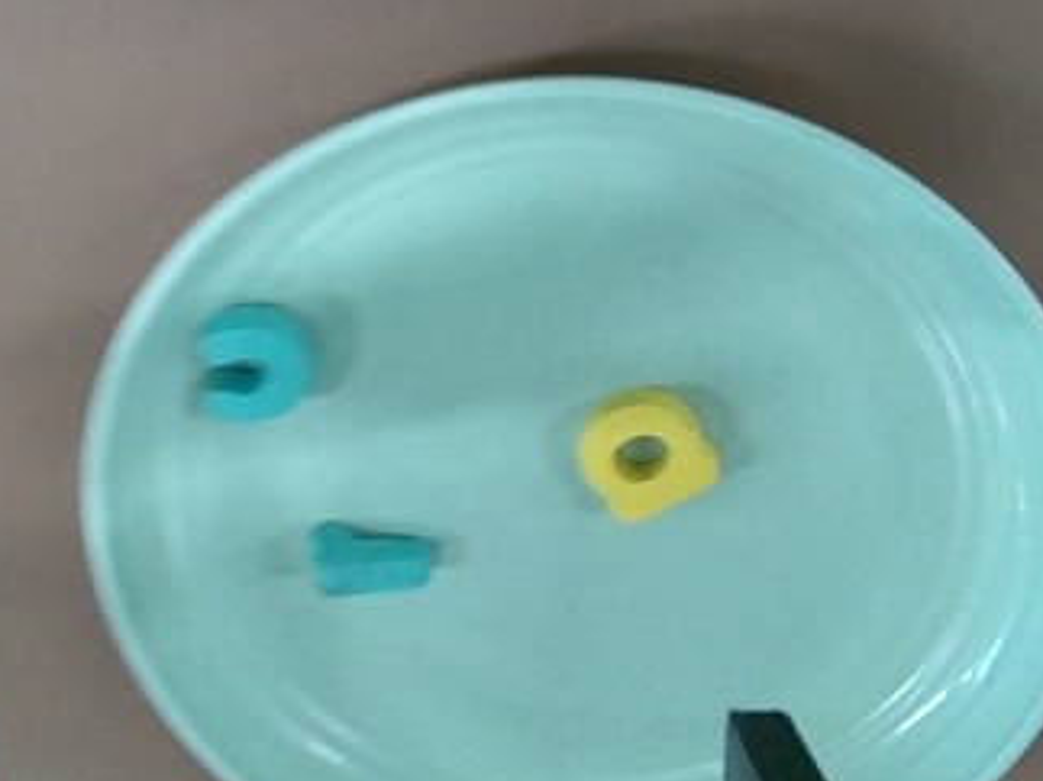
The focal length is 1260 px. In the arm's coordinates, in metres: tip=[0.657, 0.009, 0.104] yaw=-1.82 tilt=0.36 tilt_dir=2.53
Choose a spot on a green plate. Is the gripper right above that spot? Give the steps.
Green plate: pixel (527, 250)
Going straight down, the gripper lands at: (453, 364)
Gap right in the image ≈ 0.015 m
Gap up in the image ≈ 0.026 m
Image right, in the arm's axes = (cos(yaw), sin(yaw)) = (cos(-1.82), sin(-1.82)) = (-0.247, -0.969)
Image up, in the arm's axes = (-sin(yaw), cos(yaw)) = (0.969, -0.247)
Move = gap right × image right + gap up × image up = 0.015 × (-0.247, -0.969) + 0.026 × (0.969, -0.247) = (0.021, -0.021) m
New position = tip + move = (0.657, 0.009) + (0.021, -0.021) = (0.678, -0.012) m
Distance to move = √(0.021² + (-0.021)²) = 0.030 m
Lined up (within 0.02 m)? 0.030 ≥ 0.02, so no
